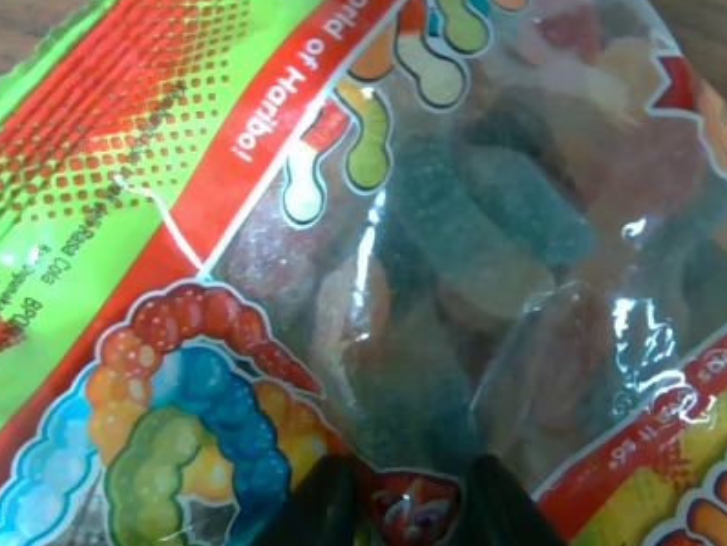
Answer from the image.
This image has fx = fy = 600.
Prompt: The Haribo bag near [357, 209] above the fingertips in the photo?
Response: Yes.

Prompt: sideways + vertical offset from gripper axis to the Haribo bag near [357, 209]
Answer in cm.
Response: It's 0.6 cm to the left and 4.2 cm up in the gripper's frame.

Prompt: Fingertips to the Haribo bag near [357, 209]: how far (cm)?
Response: That's about 4.5 cm.

